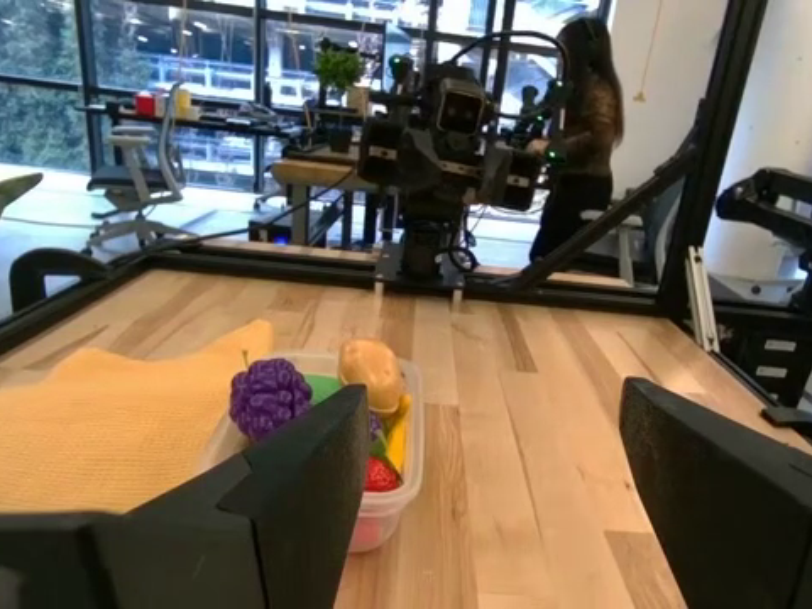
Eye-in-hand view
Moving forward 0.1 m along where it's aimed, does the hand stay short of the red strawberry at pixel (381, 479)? yes
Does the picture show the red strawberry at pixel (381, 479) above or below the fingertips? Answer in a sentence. In the picture, the red strawberry at pixel (381, 479) is below the fingertips.
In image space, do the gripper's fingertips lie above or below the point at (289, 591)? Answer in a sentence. In the image, the gripper's fingertips are above the point at (289, 591).
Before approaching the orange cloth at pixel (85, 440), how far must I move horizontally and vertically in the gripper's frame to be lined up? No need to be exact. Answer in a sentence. It's 0.23 m to the left and 0.14 m down in the gripper's frame.
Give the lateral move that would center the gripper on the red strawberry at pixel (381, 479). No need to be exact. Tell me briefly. 0.04 m to the left, more or less.
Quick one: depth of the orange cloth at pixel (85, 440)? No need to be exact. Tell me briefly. I'd say 0.34 m.
